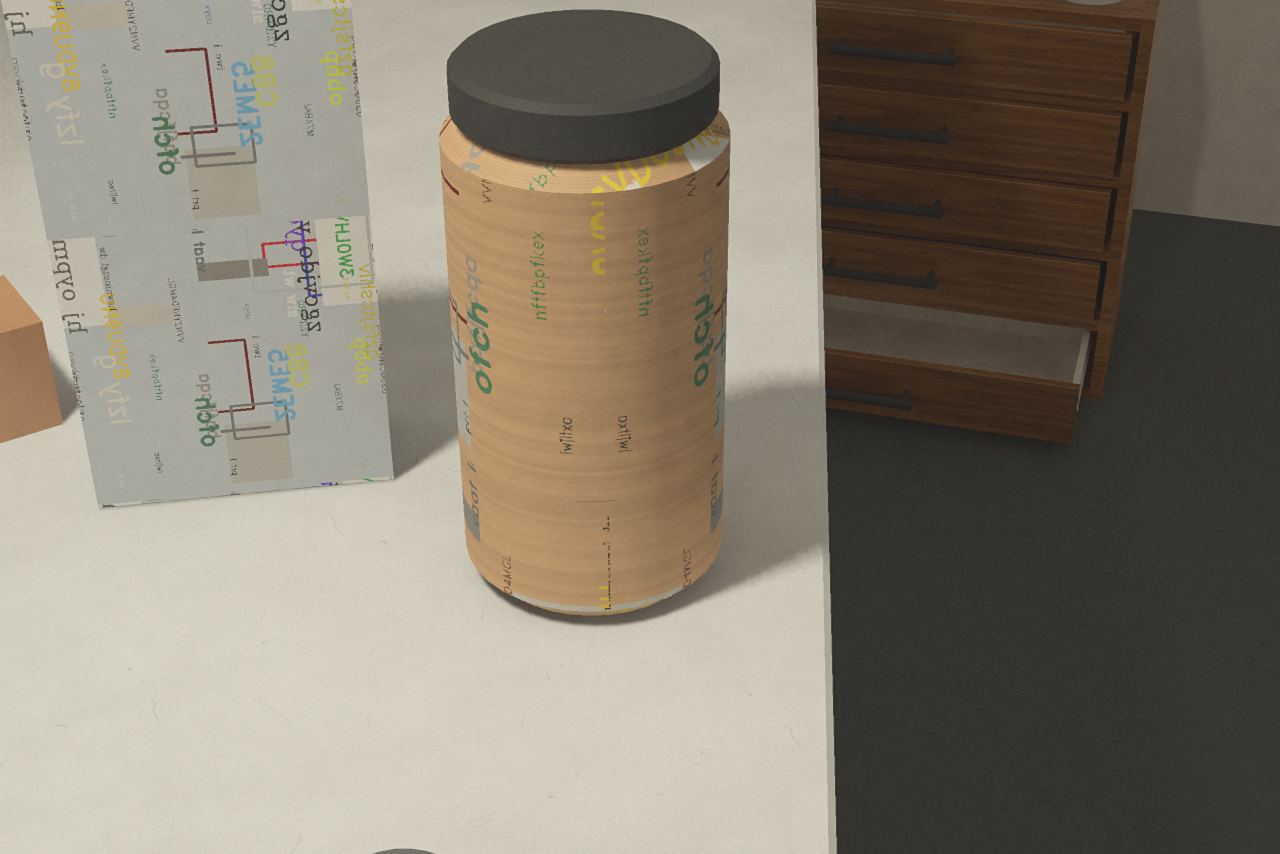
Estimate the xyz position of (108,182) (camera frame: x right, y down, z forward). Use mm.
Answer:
(-141, -65, 503)

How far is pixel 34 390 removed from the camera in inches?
23.04

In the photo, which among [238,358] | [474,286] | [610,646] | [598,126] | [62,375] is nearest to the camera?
[598,126]

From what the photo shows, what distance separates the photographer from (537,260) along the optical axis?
450mm

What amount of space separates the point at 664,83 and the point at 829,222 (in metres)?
1.911

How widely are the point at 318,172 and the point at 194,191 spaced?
1.31 inches

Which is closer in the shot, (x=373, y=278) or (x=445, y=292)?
(x=373, y=278)

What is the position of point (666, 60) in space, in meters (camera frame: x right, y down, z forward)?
(0.006, -0.088, 0.455)

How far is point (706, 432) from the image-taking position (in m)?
0.494

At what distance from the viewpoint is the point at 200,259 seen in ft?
1.704

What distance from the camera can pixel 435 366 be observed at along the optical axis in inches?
24.61

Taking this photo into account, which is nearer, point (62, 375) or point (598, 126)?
point (598, 126)

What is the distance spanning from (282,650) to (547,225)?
14.0 centimetres

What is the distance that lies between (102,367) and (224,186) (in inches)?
2.58

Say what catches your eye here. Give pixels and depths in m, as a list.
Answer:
- jar [588,304]: 0.455 m

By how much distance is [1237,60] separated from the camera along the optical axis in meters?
2.647

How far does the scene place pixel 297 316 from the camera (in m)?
0.534

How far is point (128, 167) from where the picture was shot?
0.502 m
